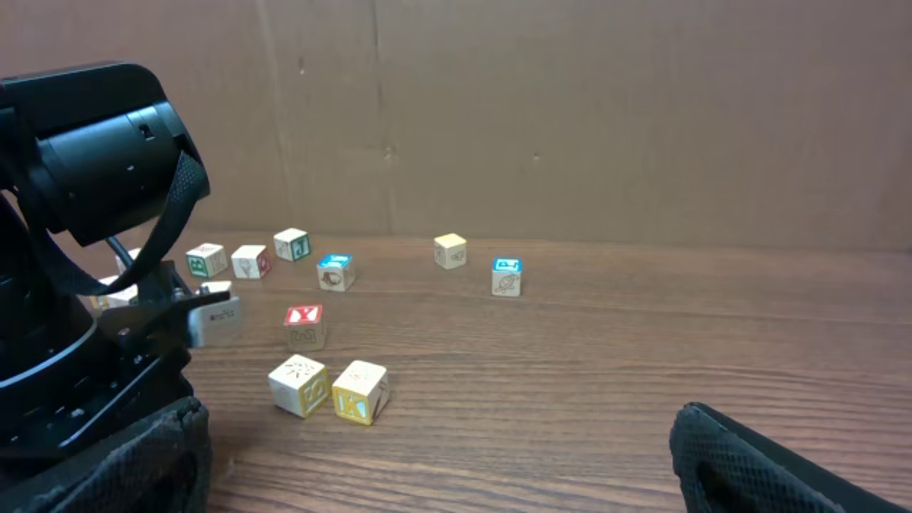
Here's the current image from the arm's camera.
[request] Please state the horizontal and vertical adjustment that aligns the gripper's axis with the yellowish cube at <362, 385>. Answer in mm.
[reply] Left: 64 millimeters; down: 149 millimeters
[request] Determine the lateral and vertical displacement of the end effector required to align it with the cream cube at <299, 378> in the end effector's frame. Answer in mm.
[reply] Left: 112 millimeters; down: 150 millimeters
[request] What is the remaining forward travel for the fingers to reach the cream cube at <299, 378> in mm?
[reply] 195 millimeters
